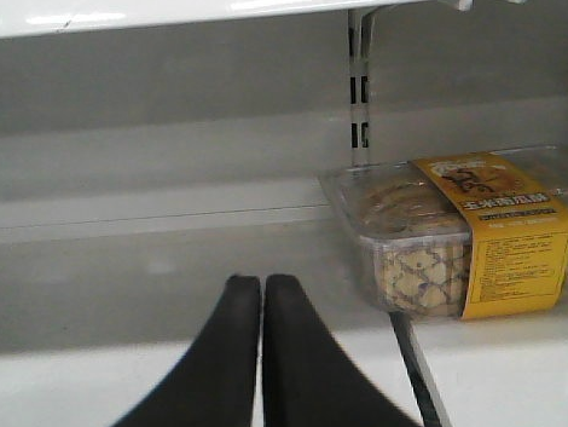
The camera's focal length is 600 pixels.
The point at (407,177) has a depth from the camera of fifty-three centimetres.
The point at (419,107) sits sixty-one centimetres from the camera.
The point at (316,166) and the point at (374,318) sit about twenty centimetres from each other.
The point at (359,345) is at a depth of forty-seven centimetres.
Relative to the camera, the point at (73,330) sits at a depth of fifty-two centimetres.
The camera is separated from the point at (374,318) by fifty centimetres.
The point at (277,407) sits nine centimetres from the camera.
